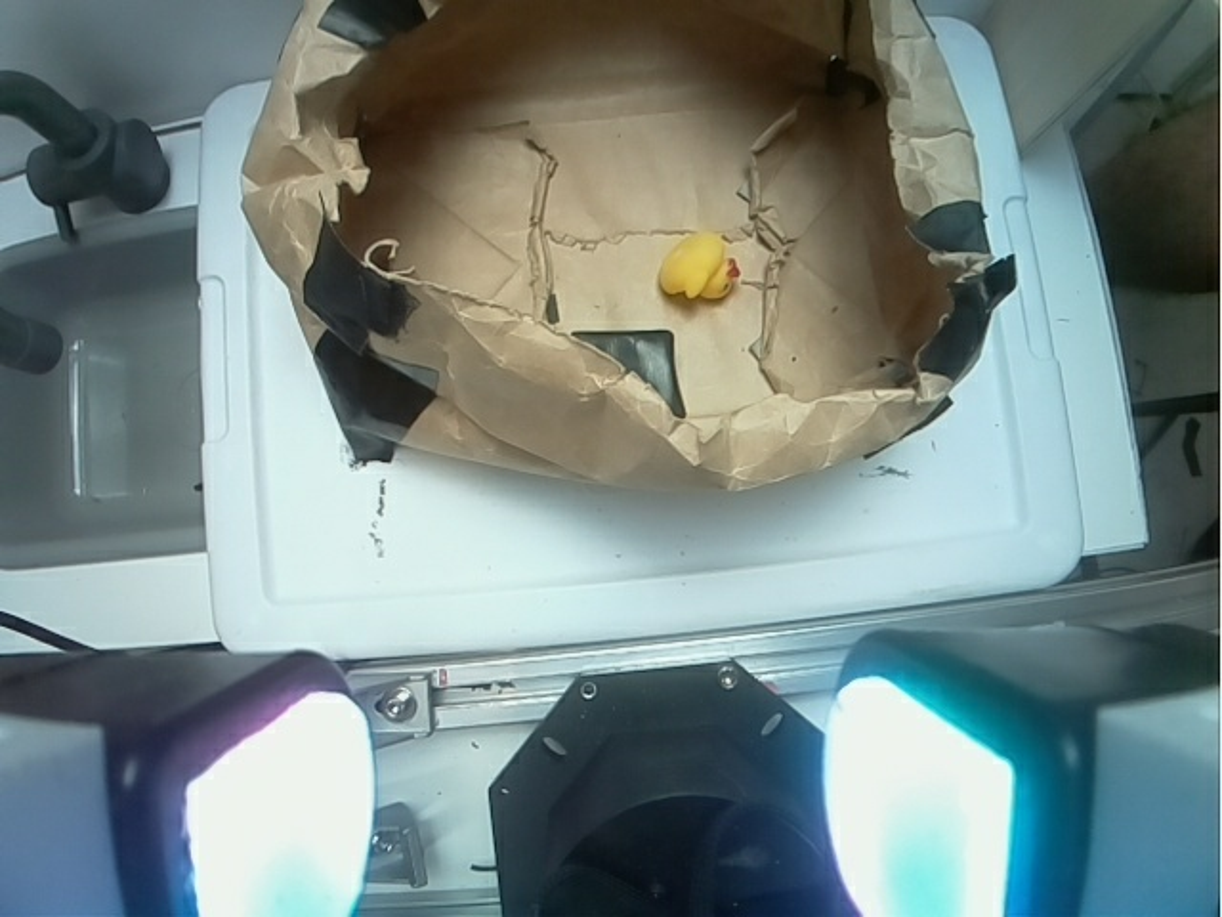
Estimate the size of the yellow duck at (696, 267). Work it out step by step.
Real size ≈ 3.1 cm
Opposite edges: (675, 246), (724, 295)
Size in pixels = √((724 − 675)² + (295 − 246)²) = 69 px
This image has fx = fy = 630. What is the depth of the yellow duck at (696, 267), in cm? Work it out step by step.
Distance from the camera = focal length × real size ÷ size in pixels = 630 × 3.1 ÷ 69 = 28.3 cm
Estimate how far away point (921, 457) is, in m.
0.283
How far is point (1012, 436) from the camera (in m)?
0.282
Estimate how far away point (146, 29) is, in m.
0.269
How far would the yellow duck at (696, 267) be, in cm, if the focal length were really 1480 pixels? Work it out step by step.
Distance from the camera = focal length × real size ÷ size in pixels = 1480 × 3.1 ÷ 69 = 66.5 cm
